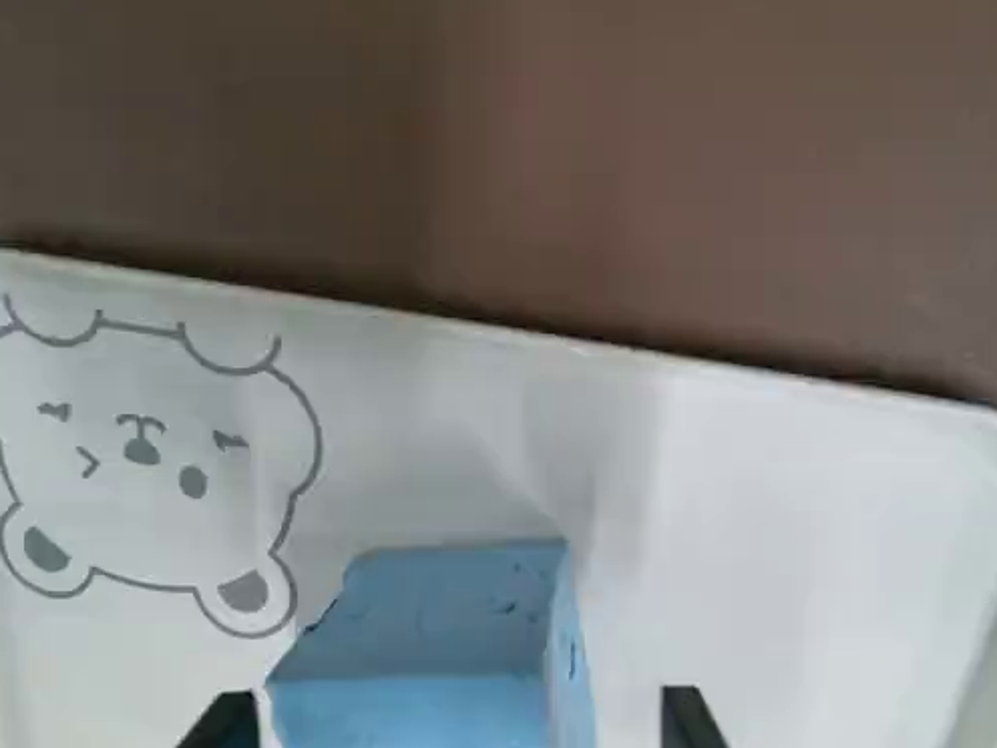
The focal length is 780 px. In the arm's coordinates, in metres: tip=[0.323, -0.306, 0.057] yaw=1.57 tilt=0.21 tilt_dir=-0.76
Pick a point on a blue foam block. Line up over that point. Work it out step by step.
Blue foam block: pixel (437, 704)
Spot straight below the gripper: (466, 706)
Gap right in the picture ≈ -0.004 m
Gap up in the picture ≈ 0.007 m
Picture right, in the arm's axes = (cos(yaw), sin(yaw)) = (cos(1.57), sin(1.57)) = (0.001, 1.000)
Picture up, in the arm's axes = (-sin(yaw), cos(yaw)) = (-1.000, 0.001)
Move = gap right × picture right + gap up × picture up = -0.004 × (0.001, 1.000) + 0.007 × (-1.000, 0.001) = (-0.007, -0.004) m
Target = tip + move = (0.323, -0.306) + (-0.007, -0.004) = (0.316, -0.310) m
Distance to move = √((-0.007)² + (-0.004)²) = 0.008 m
Lined up before the move (within 0.02 m)? 0.008 < 0.02, so yes
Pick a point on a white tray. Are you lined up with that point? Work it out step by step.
White tray: pixel (811, 533)
Spot straight below the gripper: (466, 706)
Gap right in the picture ≈ 0.076 m
Gap up in the picture ≈ 0.018 m
Picture right, in the arm's axes = (cos(yaw), sin(yaw)) = (cos(1.57), sin(1.57)) = (0.001, 1.000)
Picture up, in the arm's axes = (-sin(yaw), cos(yaw)) = (-1.000, 0.001)
Move = gap right × picture right + gap up × picture up = 0.076 × (0.001, 1.000) + 0.018 × (-1.000, 0.001) = (-0.018, 0.076) m
Target = tip + move = (0.323, -0.306) + (-0.018, 0.076) = (0.305, -0.230) m
Distance to move = √((-0.018)² + 0.076²) = 0.078 m
Lined up (within 0.02 m)? 0.078 ≥ 0.02, so no
